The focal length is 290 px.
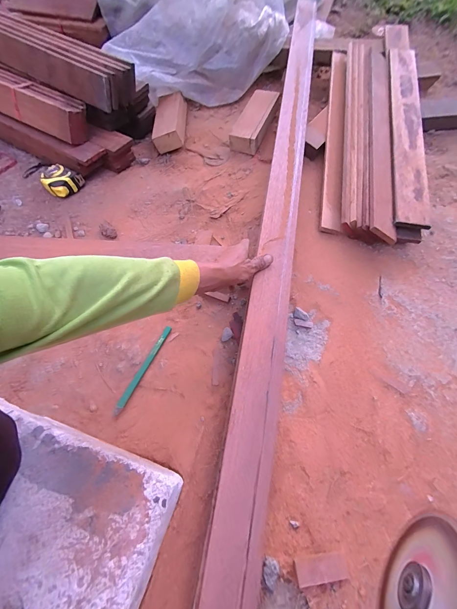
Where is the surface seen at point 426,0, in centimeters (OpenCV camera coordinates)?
(79.4, -121.6, 115.6)

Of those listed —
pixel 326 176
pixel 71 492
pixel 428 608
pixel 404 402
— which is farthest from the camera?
pixel 326 176

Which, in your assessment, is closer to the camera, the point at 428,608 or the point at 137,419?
the point at 428,608

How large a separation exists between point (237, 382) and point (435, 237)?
53.7 centimetres

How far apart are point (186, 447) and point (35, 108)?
0.76m

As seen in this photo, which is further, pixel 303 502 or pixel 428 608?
pixel 303 502

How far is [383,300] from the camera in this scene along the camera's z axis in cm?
54.8

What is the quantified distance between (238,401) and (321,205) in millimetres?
485

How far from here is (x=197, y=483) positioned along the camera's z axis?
418mm

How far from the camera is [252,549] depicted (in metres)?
0.34

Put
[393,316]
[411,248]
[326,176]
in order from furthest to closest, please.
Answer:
[326,176] → [411,248] → [393,316]

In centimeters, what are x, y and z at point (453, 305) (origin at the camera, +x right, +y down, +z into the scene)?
(41.5, 0.1, 53.2)

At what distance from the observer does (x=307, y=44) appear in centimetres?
83.8

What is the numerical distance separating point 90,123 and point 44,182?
175 mm

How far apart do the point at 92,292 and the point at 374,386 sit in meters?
0.44

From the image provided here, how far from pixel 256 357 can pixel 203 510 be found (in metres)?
0.22

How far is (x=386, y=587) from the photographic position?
22.0 centimetres

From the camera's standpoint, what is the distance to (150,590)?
353 millimetres

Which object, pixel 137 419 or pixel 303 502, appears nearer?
pixel 303 502

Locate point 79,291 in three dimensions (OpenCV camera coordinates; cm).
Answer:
(-13.6, -1.2, 26.3)

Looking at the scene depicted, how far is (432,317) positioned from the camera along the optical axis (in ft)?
1.71

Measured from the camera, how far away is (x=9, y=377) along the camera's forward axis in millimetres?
495

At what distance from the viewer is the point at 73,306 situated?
0.847 feet
